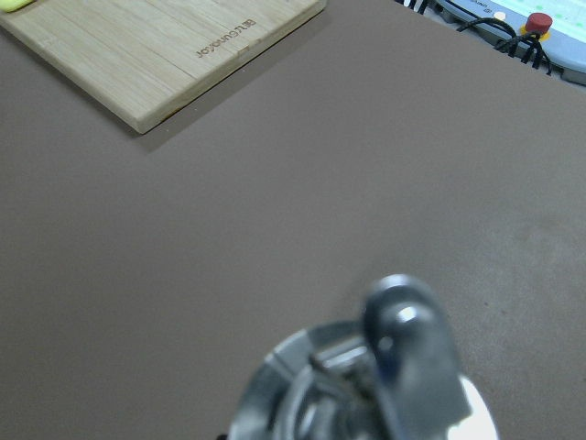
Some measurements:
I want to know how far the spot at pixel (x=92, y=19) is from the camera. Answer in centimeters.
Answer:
40.3 centimeters
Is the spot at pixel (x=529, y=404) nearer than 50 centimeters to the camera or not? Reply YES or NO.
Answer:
YES
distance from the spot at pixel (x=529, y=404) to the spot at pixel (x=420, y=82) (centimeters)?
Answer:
26.7 centimeters
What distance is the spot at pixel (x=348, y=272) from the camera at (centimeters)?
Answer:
27.9 centimeters
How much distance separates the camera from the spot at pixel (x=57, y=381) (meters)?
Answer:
0.241 meters
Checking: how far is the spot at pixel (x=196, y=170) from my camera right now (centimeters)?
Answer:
32.5 centimeters
